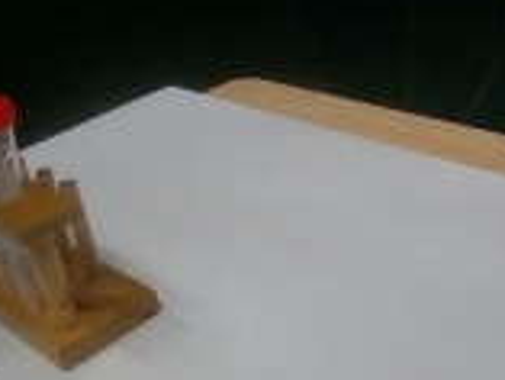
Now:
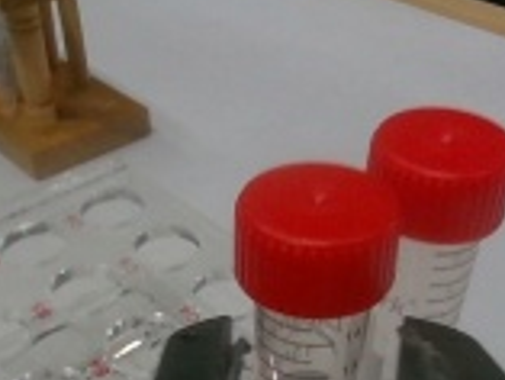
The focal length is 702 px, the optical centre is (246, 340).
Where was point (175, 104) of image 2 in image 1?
[179, 276]
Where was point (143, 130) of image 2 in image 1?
[153, 309]
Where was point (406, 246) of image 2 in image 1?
out of view
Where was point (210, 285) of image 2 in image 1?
out of view
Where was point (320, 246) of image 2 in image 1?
out of view
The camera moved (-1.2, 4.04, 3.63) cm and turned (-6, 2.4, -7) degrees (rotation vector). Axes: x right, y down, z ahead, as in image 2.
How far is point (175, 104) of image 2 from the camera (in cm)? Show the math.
In image 1: (179, 276)
Lens distortion: small
Without the rotation = (179, 276) rotated by (6, -2.4, 7) degrees = (161, 191)
Parallax in y = 191 - 104 = 87 px
Pixels from centre = 191 - 340 = -149 px
Depth = (focal length × move down - pixels from centre × move ahead) / parallax = (702 × 4.04 - (-149) × 3.63) / 87 = (2836.08 - (-540.87)) / 87 = 3376.95 / 87 = 38.8 cm
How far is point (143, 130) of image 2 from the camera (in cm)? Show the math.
In image 1: (153, 309)
Lens distortion: small
Without the rotation = (153, 309) rotated by (6, -2.4, 7) degrees = (131, 221)
Parallax in y = 221 - 130 = 91 px
Pixels from centre = 221 - 340 = -119 px
Depth = (focal length × move down - pixels from centre × move ahead) / parallax = (702 × 4.04 - (-119) × 3.63) / 91 = (2836.08 - (-431.97)) / 91 = 3268.05 / 91 = 35.9 cm
